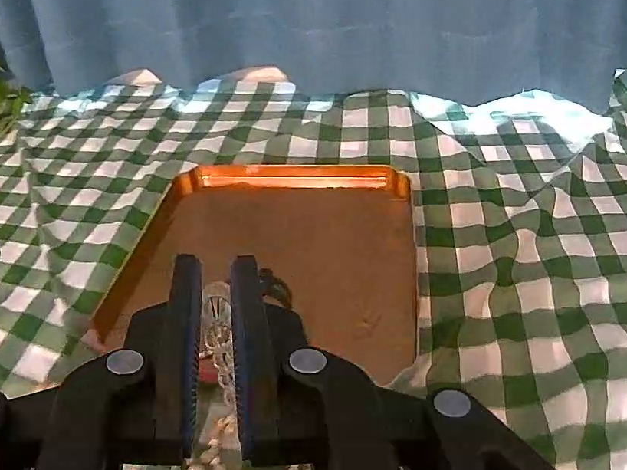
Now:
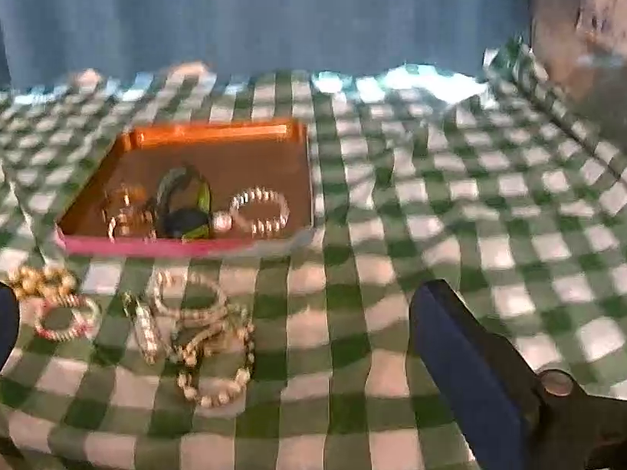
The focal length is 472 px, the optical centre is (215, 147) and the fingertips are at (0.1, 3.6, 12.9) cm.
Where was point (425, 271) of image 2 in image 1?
[545, 437]
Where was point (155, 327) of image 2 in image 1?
out of view
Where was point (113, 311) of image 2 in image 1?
[157, 462]
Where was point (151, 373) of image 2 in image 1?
out of view
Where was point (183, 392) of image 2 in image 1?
out of view
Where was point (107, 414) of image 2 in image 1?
out of view
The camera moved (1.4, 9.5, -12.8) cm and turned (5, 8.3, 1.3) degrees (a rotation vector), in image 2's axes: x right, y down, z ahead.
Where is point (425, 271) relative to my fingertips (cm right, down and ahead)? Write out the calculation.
In image 1: (545, 437)
Lens distortion: too large to triangulate
Depth by eye: about 33.1 cm
Right of the camera: about 16.3 cm
Down from the camera: about 9.6 cm
From the fingertips = (right, down, depth) - fingertips = (16.3, 9.6, 33.1) - (0.1, 3.6, 12.9) = (16.2, 6.0, 20.2) cm
If I closed now, would that point be between the fingertips? no
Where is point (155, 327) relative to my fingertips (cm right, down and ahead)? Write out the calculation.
In image 1: out of view, so can't triangulate
Depth by eye: about 33.7 cm
Right of the camera: about -4.5 cm
Down from the camera: about 13.6 cm
From the fingertips = (right, down, depth) - fingertips = (-4.5, 13.6, 33.7) - (0.1, 3.6, 12.9) = (-4.6, 10.0, 20.8) cm
If I closed now, would that point be between the fingertips? no
